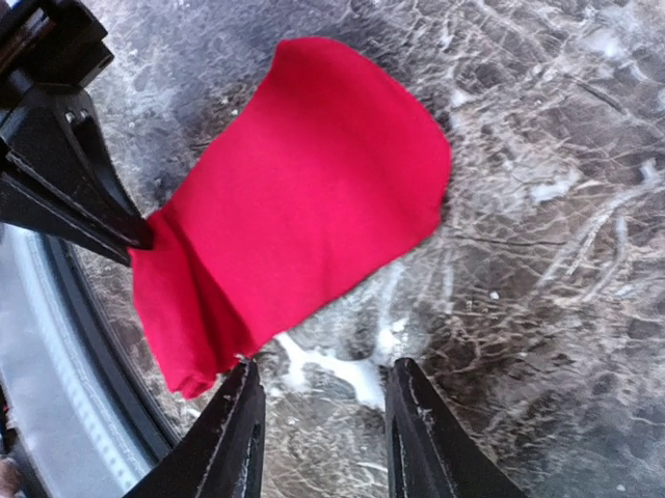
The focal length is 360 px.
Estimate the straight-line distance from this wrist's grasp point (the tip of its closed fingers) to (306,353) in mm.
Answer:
43

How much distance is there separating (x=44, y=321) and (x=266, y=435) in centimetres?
26.1

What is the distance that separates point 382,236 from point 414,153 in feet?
0.085

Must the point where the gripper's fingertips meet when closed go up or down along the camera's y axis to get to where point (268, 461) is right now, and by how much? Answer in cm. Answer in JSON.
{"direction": "down", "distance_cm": 6.2}

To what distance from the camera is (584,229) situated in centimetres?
7.9

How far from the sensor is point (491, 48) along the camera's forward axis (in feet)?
0.285

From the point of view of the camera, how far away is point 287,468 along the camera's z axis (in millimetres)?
130

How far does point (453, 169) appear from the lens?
9.6cm

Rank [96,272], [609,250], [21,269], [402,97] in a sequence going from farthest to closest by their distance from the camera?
[21,269] → [96,272] → [402,97] → [609,250]

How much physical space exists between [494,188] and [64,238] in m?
0.145

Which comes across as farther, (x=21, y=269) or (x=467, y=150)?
(x=21, y=269)

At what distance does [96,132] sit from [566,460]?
0.215 metres

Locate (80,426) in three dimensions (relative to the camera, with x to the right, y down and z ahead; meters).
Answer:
(-0.209, 0.153, 0.233)

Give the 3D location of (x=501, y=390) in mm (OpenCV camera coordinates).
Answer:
(53, 42, 91)

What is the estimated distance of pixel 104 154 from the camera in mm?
129

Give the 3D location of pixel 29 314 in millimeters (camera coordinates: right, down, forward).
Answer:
(-305, 68, 280)

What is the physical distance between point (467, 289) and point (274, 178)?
0.072 meters

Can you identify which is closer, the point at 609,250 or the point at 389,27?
the point at 609,250

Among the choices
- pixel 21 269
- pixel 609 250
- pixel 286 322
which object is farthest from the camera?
pixel 21 269

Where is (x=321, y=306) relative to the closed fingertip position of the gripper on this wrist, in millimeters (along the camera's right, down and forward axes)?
(-1, -11, 35)

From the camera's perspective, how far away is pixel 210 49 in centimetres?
14.0

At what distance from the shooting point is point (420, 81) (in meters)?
0.099

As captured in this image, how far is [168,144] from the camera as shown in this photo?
0.507 ft

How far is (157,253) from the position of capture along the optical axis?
135 millimetres

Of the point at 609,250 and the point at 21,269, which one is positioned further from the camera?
the point at 21,269

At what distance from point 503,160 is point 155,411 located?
205 millimetres

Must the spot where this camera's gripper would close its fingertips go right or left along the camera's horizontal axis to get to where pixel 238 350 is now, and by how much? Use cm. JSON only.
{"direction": "left", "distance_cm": 3.3}
